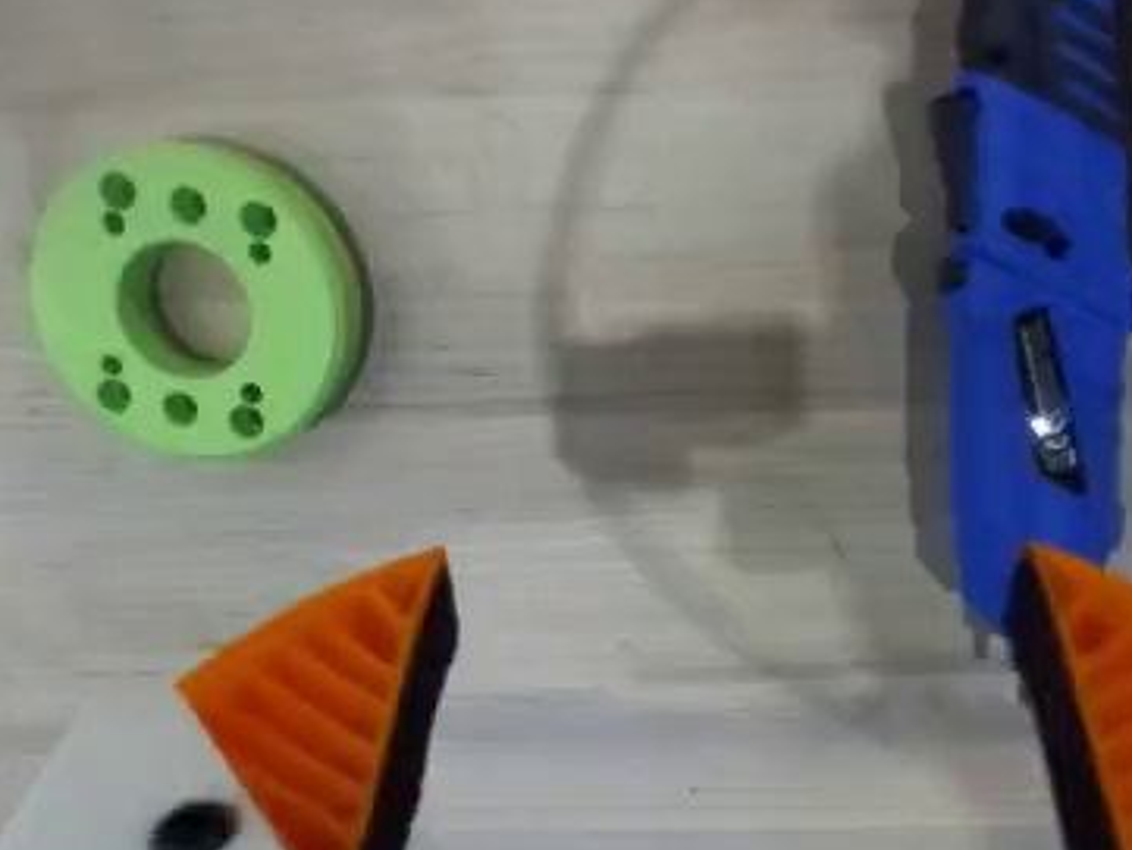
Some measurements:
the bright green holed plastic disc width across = 0.09 m.
